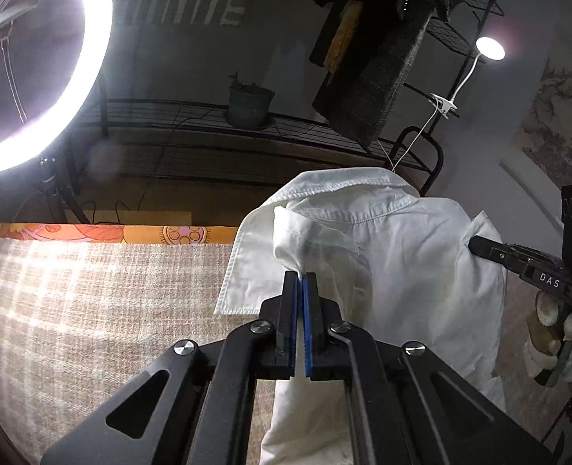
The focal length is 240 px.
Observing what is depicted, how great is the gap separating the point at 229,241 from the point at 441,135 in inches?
58.53

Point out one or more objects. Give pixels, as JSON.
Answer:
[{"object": "plaid cloth", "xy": [81, 304]}]

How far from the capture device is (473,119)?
3.083ft

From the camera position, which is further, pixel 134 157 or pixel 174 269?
pixel 134 157

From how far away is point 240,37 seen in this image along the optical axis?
77.0cm

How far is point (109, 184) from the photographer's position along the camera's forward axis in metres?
0.68

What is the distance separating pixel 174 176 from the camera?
30.96 inches

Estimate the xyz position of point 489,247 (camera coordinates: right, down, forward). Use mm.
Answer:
(196, 18, 174)

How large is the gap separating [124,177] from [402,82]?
0.96 metres

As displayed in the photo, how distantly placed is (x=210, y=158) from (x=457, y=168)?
4.266ft

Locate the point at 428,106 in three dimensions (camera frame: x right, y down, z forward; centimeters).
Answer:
(85.1, -74.9, 112.8)

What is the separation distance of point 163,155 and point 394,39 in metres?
0.91

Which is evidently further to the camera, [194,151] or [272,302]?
[194,151]

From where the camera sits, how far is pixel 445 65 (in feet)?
3.02

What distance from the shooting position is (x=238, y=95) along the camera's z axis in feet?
2.20

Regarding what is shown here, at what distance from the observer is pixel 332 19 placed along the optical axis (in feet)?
1.80

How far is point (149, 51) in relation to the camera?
65.4cm

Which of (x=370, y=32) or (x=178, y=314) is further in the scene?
(x=370, y=32)
